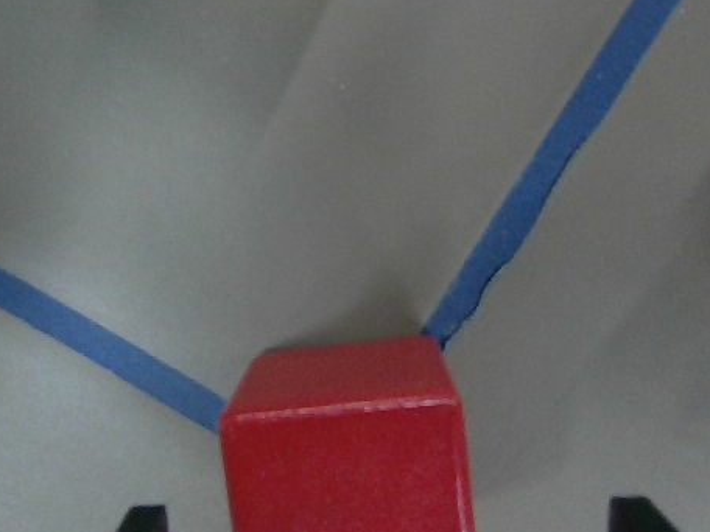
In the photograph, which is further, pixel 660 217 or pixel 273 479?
pixel 660 217

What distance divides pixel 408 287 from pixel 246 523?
0.240ft

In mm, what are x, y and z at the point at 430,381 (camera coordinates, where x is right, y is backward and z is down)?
(16, -152, 24)

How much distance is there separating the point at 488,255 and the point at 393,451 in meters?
0.065

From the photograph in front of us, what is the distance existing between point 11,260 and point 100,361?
0.117 feet

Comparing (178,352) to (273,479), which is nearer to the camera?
(273,479)

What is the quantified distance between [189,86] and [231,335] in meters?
0.066

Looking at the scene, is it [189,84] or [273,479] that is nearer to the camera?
[273,479]

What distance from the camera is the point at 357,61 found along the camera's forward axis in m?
0.182

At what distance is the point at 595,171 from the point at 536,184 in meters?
0.015

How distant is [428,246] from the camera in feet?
0.617

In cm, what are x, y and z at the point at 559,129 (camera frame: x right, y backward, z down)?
(5.1, -18.3, -3.4)

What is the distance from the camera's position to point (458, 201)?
0.186m

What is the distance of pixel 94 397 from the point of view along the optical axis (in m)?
0.195

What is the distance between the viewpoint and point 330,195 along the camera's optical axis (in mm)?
186

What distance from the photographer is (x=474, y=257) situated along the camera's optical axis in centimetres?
18.8

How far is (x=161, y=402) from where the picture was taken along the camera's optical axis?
195 mm

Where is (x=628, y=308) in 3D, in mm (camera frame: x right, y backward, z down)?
(70, -189, 11)

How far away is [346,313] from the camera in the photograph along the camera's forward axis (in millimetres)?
191

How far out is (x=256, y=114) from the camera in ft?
0.603

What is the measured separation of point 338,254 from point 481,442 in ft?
0.207
